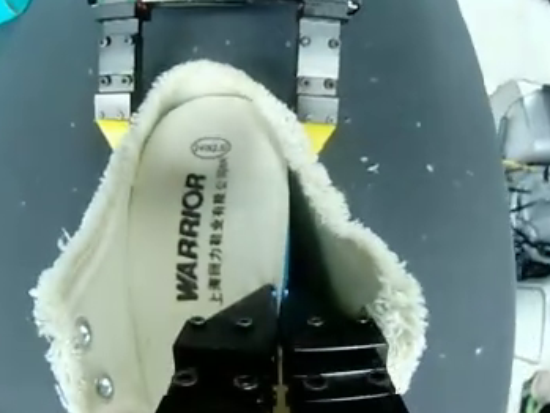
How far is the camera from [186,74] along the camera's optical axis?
0.137 meters

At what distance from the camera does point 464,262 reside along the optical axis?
0.188 metres

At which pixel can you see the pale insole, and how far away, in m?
(208, 241), 0.120 m

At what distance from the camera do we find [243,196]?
126mm

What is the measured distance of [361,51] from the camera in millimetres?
203

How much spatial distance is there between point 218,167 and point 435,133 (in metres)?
0.150

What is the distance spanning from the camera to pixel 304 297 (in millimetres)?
109

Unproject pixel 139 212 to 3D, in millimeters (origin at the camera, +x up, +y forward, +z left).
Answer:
(-3, 124, 53)

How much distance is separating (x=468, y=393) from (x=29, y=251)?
0.992 feet

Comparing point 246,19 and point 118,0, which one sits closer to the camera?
point 118,0

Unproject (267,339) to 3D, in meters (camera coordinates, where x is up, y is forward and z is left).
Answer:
(-0.035, 0.083, 0.002)

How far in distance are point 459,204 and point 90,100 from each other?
248 millimetres

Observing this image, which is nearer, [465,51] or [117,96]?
[117,96]

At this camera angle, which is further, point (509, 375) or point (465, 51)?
point (465, 51)

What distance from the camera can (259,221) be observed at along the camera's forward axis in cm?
12.2

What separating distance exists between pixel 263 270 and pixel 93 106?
0.154 m

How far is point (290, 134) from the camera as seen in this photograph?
13.0 centimetres

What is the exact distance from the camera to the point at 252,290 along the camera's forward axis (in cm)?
11.4
